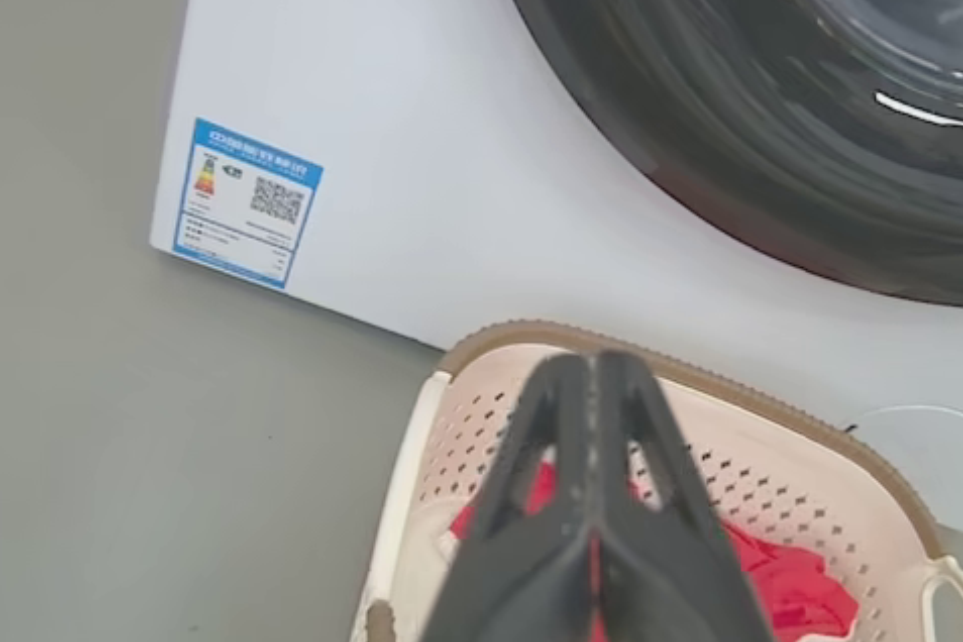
Is the basket located at (x=814, y=493) found to the left or right of the blue-edged label in this wrist-cam image? Answer in JSON.
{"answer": "right"}
Is the blue-edged label too broad to fit between fingers with a 3 cm opening? Answer in JSON.
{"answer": true}
The basket located at (x=814, y=493) doesn't move. Which direction in the frame, up or down, does the blue-edged label have to travel to reach it? Answer in JSON.
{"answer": "down"}
